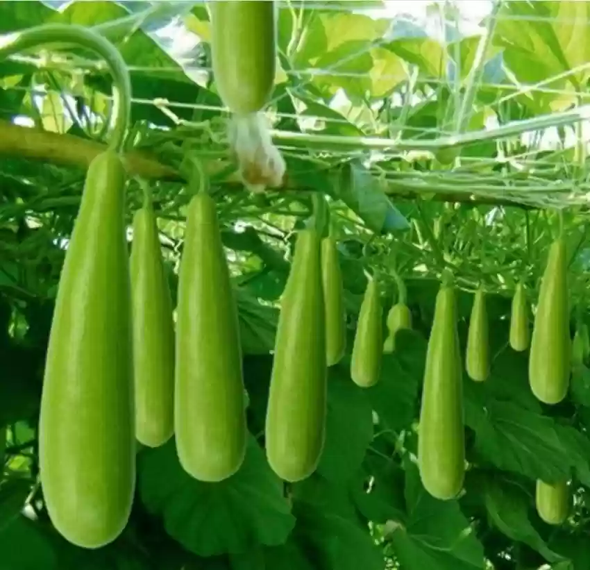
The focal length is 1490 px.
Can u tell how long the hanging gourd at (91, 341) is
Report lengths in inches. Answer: 19.0 in
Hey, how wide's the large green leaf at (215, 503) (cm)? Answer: 20.4 cm
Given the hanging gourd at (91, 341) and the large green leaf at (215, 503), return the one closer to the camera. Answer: the hanging gourd
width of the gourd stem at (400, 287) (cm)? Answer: 1.3 cm
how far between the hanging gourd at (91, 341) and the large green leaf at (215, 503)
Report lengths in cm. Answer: 106.7 cm
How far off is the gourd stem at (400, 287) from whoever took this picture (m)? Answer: 2.489 m
